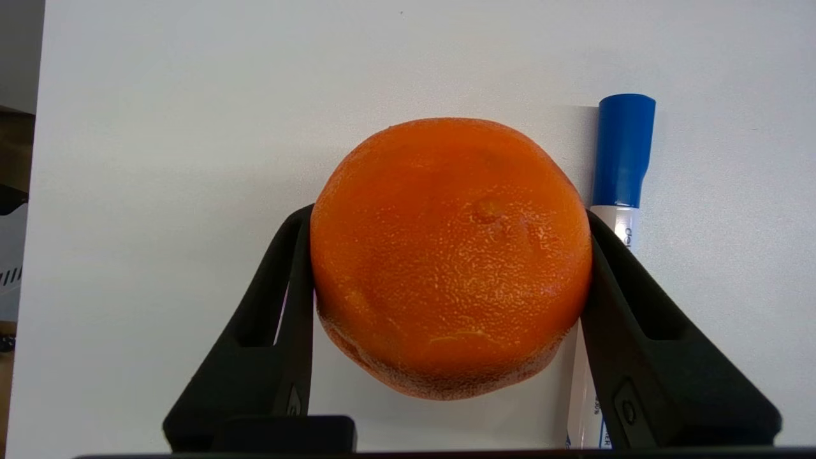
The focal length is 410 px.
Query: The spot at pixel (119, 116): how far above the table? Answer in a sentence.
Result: It's 0.000 meters up.
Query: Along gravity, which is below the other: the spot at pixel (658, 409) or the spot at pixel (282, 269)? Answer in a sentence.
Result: It's the spot at pixel (282, 269).
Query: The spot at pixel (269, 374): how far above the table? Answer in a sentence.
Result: Its height is 0.092 meters.
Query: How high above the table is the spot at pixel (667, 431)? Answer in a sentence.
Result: Its height is 0.091 meters.
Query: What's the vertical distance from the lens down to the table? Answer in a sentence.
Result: The camera is at 0.162 meters.
